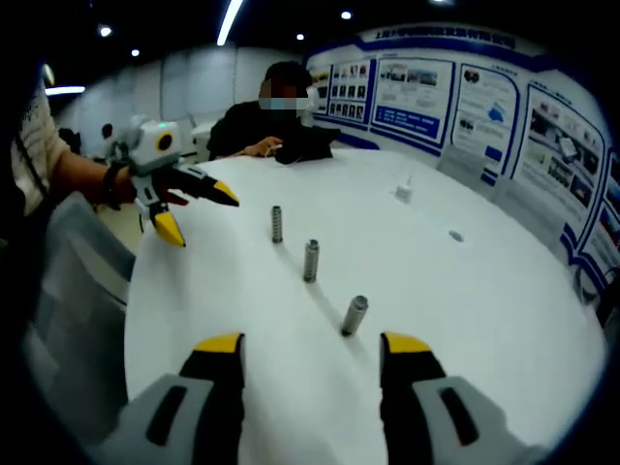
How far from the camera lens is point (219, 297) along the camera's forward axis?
212 mm

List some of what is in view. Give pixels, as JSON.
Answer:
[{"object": "person", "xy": [276, 121]}]

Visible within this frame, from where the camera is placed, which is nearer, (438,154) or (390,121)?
(438,154)

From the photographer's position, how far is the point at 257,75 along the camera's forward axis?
316.8cm

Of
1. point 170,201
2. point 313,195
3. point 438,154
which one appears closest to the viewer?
point 170,201

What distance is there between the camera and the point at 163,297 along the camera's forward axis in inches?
7.71

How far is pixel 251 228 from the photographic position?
32.9 centimetres

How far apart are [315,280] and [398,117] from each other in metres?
2.575

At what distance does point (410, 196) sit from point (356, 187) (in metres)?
0.140

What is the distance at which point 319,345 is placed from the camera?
0.181 m

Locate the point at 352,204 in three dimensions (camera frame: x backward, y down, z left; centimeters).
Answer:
(-42.5, -7.4, -8.2)

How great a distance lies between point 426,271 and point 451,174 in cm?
177.7

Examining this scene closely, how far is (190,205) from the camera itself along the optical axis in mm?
377

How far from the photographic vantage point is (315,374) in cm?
15.6

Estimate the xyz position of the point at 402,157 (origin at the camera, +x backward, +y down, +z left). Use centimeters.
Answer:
(-96.7, -44.4, -48.1)

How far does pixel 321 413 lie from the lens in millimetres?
125

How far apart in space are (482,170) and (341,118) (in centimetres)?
242.9

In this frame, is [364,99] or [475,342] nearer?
[475,342]
